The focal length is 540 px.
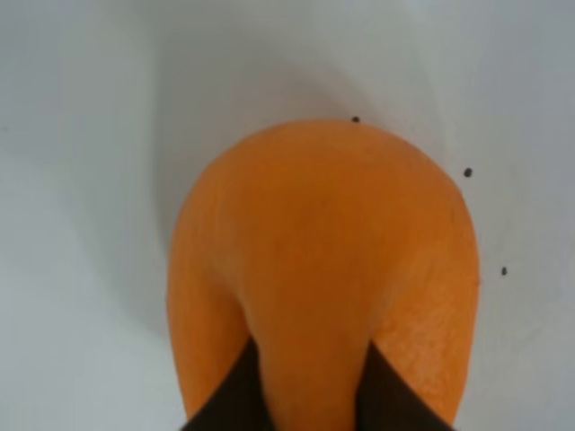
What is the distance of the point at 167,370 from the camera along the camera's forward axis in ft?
0.619

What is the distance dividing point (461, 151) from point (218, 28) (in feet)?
0.239

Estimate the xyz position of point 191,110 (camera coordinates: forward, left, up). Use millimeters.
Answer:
(150, 26, 28)

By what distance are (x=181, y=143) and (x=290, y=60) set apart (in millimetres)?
38

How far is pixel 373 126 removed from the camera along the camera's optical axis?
0.490 ft

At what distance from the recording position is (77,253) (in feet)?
0.563

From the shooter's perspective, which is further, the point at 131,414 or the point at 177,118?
the point at 131,414

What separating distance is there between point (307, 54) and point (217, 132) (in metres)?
0.033

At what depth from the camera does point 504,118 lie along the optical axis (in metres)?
0.146

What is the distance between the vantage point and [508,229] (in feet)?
0.524

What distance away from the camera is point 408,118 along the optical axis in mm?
148

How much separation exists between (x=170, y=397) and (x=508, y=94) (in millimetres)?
146

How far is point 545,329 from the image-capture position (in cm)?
17.6

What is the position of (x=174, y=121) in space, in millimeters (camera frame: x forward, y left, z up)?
(152, 31, 25)

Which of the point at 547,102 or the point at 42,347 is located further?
the point at 42,347

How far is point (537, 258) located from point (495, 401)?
58mm

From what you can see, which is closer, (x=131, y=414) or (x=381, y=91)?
(x=381, y=91)

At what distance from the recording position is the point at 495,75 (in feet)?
0.463

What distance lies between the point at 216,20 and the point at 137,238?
0.069 metres

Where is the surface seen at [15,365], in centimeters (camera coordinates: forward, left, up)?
(19.2, 9.4, -5.3)

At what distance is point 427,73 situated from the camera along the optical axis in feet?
0.466
